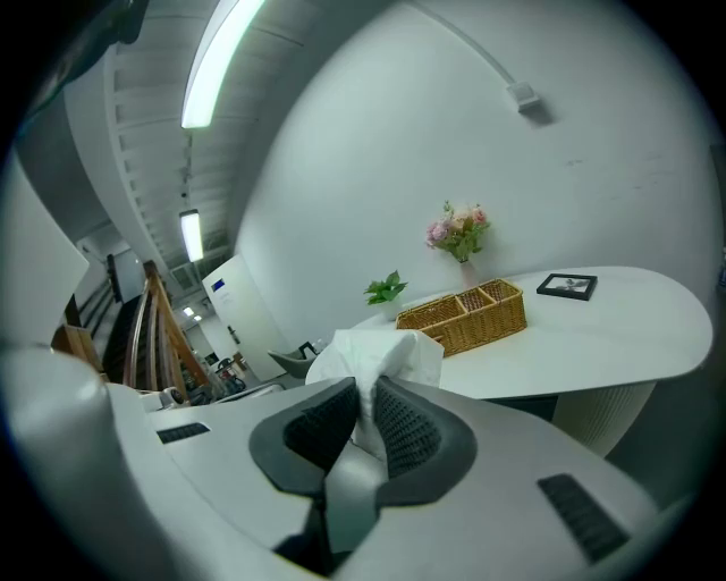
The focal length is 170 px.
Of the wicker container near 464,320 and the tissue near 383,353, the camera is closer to the tissue.
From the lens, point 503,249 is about 55.3 centimeters away.
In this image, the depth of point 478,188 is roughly 52.1 centimeters.
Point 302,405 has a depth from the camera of 6.7 centimeters.
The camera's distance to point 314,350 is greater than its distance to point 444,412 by 150.4 centimeters.
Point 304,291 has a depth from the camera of 153.9 centimeters.
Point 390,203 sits 74.8 centimeters from the camera.
